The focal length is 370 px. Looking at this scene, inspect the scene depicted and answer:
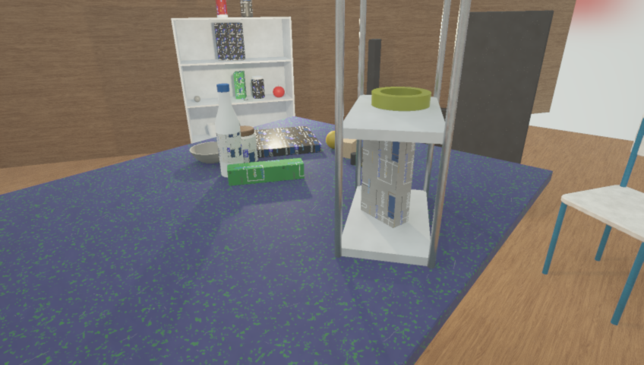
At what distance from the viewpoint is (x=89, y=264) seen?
623 millimetres

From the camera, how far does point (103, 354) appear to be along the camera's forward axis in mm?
454

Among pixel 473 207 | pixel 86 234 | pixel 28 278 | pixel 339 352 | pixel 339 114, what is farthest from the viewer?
pixel 473 207

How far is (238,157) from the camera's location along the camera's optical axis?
3.108 ft

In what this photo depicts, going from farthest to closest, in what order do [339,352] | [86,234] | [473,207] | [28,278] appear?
[473,207] > [86,234] > [28,278] > [339,352]

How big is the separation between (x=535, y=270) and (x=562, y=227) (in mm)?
604

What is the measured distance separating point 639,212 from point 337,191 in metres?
1.783

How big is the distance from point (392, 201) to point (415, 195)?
0.526 ft

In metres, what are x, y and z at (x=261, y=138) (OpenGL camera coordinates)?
(-0.193, 0.142, -1.187)

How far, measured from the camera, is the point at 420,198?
2.628 ft

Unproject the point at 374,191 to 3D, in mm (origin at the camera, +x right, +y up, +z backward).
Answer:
(99, -17, -705)

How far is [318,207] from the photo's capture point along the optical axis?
0.802 metres

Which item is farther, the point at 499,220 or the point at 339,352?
the point at 499,220

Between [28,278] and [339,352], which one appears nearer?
[339,352]

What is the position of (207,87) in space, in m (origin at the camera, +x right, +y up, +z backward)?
(-0.790, 0.659, -2.561)

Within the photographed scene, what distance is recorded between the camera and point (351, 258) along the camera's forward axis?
0.629 meters

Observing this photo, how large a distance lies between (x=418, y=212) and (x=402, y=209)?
0.235 ft

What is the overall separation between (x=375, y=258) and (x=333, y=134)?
0.575 metres

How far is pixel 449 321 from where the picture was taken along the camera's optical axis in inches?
66.93

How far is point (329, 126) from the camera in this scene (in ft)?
4.591

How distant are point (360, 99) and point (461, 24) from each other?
294 mm

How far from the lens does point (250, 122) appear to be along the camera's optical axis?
274.5 cm
